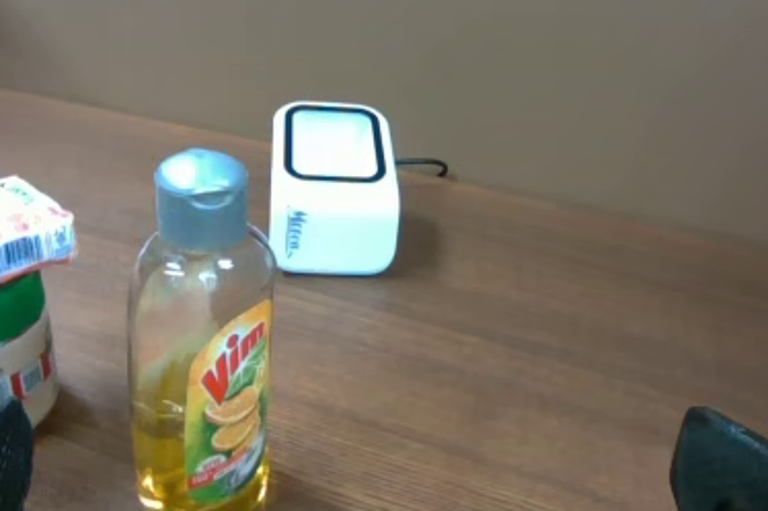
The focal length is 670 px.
please estimate depth for the bottle at <202, 280>
(in inches) Just the number.

9.0

What left-right shift would put the TCP in line with the white barcode scanner at <333, 224>, in inches? Just the number. Use signs: + is right.

-0.6

Left or right of the gripper: the bottle at <202, 280>?

left

What advance is still needed to bring the fingertips level with the white barcode scanner at <333, 224>, in inches? Just the number.

13.1

